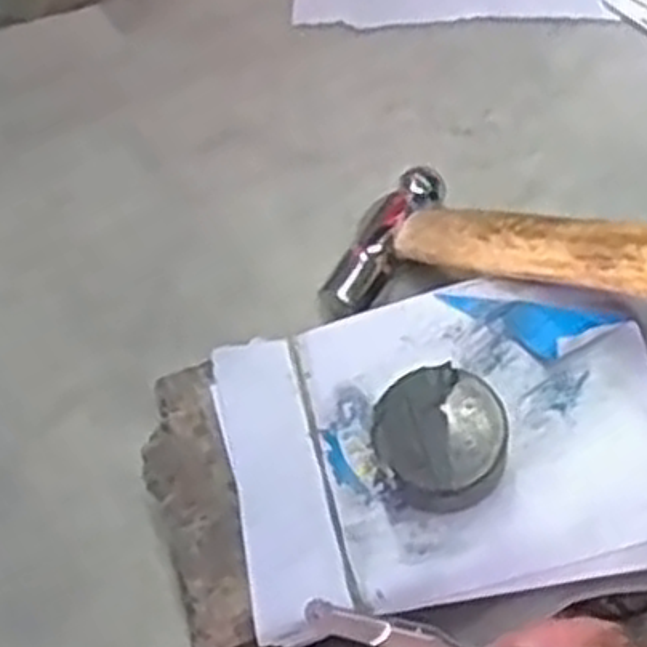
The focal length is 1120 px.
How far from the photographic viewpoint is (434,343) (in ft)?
1.130

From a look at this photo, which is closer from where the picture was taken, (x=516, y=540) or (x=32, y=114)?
(x=516, y=540)

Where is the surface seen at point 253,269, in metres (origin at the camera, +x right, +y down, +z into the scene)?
(-0.025, -0.019, 0.410)

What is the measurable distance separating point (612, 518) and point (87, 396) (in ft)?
0.613

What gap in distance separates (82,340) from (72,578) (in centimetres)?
8.6

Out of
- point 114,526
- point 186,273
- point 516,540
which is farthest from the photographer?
point 186,273

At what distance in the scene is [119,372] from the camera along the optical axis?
0.400m

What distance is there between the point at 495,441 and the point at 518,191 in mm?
124

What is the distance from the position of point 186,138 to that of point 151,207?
0.032m

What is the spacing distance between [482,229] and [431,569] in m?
0.108

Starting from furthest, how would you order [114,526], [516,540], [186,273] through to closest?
[186,273] > [114,526] > [516,540]

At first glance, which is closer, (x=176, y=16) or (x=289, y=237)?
(x=289, y=237)

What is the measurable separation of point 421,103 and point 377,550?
0.184m

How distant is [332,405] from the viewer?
340mm

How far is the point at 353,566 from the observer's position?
0.318 m

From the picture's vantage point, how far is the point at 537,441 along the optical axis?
1.073ft

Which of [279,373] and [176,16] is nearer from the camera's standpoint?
[279,373]

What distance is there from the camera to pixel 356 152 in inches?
16.64

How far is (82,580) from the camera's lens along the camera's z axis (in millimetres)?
367

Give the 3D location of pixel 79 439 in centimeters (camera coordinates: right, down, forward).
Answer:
(-8.3, 4.0, 39.0)

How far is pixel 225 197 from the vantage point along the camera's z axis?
1.392ft

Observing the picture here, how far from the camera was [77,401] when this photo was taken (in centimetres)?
39.6

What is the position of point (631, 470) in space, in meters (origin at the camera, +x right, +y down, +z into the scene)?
(0.090, 0.043, 0.319)
